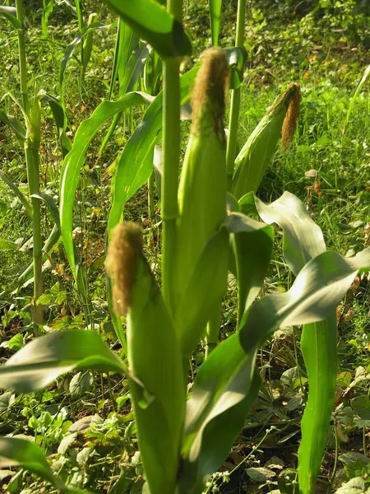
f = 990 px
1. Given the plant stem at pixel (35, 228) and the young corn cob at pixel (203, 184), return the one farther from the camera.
The plant stem
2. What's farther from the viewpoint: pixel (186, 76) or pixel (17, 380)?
Pixel (186, 76)
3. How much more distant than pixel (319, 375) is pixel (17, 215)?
~92.3cm
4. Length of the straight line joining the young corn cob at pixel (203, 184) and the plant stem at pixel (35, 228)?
~61.8cm
